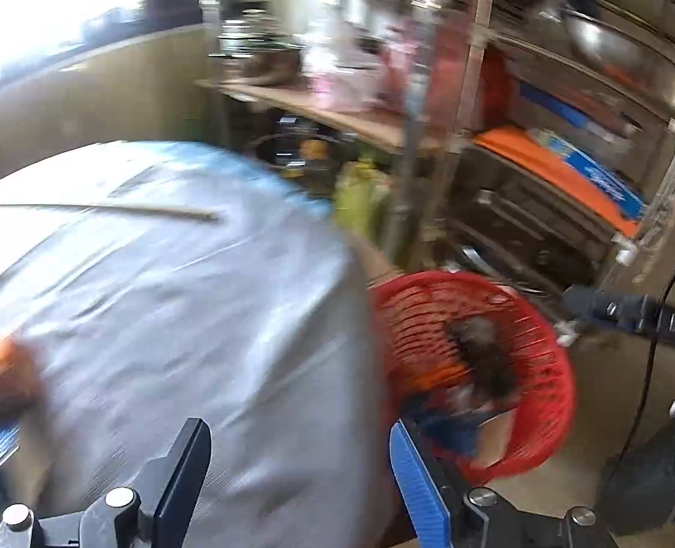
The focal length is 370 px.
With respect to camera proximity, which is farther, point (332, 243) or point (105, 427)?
point (332, 243)

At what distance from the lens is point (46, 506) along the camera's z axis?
0.479ft

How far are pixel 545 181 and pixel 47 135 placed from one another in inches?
62.00

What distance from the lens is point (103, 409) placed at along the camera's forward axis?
207mm

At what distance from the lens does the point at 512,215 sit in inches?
27.89

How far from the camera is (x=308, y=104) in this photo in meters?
0.732

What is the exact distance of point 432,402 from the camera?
0.372 m

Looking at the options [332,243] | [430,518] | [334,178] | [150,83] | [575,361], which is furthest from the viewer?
[150,83]

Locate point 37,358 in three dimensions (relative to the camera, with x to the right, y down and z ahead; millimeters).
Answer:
(-249, 61, 226)

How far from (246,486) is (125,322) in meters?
0.170

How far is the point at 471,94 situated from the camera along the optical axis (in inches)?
19.38

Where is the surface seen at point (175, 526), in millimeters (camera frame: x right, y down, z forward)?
(-37, 58, 65)

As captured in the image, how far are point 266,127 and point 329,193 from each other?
18.31 inches

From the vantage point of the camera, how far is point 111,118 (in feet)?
3.937

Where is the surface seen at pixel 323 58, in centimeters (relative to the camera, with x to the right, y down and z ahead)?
(-1.6, -41.7, 62.2)

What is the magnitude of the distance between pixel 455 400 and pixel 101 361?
13.98 inches

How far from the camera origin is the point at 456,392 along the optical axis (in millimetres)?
384

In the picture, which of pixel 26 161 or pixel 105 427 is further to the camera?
pixel 26 161

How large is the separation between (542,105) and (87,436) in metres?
0.822

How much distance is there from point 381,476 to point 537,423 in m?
0.229

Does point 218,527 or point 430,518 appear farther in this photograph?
point 218,527

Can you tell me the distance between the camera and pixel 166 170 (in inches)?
17.56

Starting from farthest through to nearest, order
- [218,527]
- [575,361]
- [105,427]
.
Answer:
[575,361]
[105,427]
[218,527]
